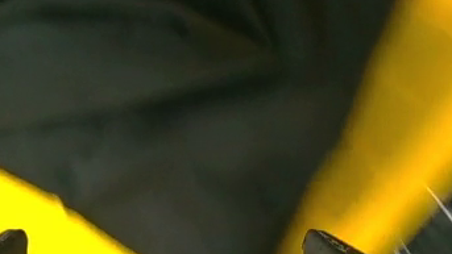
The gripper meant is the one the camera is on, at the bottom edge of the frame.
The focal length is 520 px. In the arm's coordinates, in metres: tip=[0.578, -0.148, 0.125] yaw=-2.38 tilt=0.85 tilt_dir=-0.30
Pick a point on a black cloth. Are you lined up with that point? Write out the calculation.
Black cloth: pixel (168, 84)
Where the gripper would land, going straight down: (257, 197)
Gap right in the image ≈ -0.032 m
Gap up in the image ≈ 0.047 m
Image right, in the arm's axes = (cos(yaw), sin(yaw)) = (cos(-2.38), sin(-2.38)) = (-0.724, -0.690)
Image up, in the arm's axes = (-sin(yaw), cos(yaw)) = (0.690, -0.724)
Move = gap right × image right + gap up × image up = -0.032 × (-0.724, -0.690) + 0.047 × (0.690, -0.724) = (0.056, -0.012) m
Goal = tip + move = (0.578, -0.148) + (0.056, -0.012) = (0.634, -0.160) m
Length of the move = √(0.056² + (-0.012)²) = 0.057 m
Lined up (within 0.02 m)? 0.057 ≥ 0.02, so no
